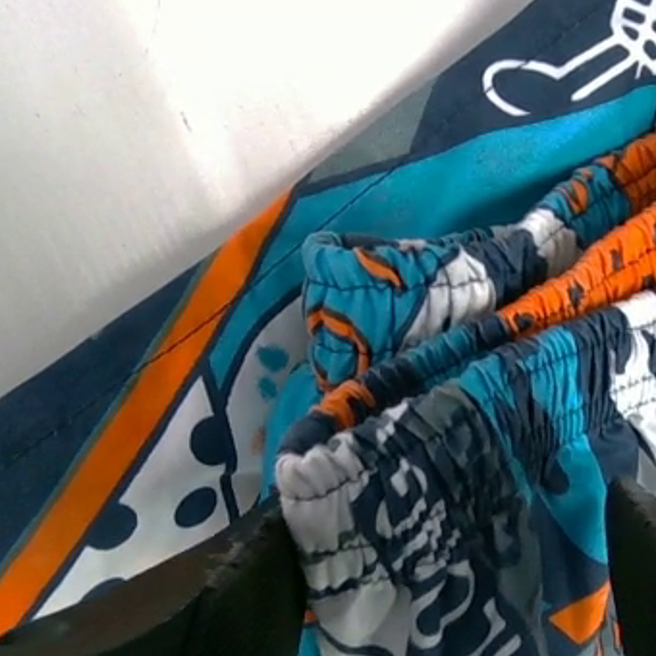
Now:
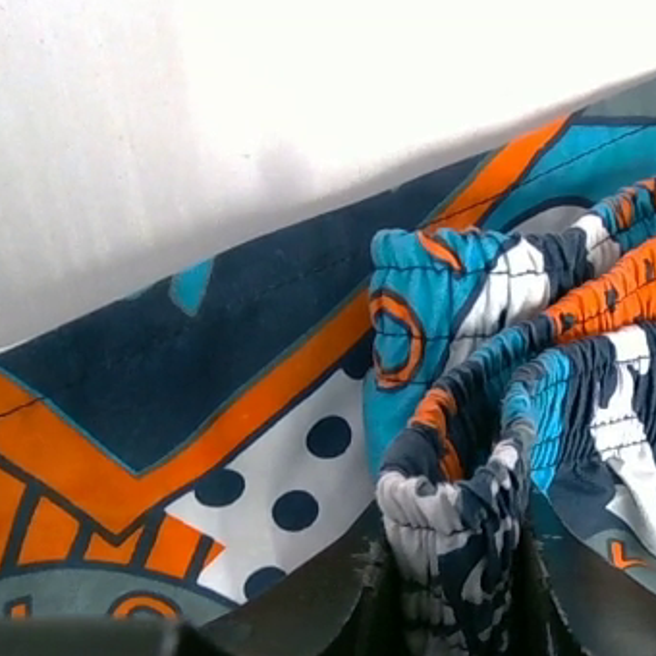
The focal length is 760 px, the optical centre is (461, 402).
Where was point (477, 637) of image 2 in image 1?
moved
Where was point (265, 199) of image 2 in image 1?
out of view
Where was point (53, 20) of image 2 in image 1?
out of view
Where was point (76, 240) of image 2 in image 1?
out of view
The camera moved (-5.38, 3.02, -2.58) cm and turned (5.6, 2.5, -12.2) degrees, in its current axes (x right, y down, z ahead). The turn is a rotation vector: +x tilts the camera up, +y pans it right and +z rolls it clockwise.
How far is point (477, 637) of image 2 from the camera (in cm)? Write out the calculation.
Match in image 1: it moved, so can't triangulate
Depth by eye ≈ 11.8 cm
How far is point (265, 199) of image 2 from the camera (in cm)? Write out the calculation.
Match in image 1: out of view, so can't triangulate
Depth by eye ≈ 15.7 cm
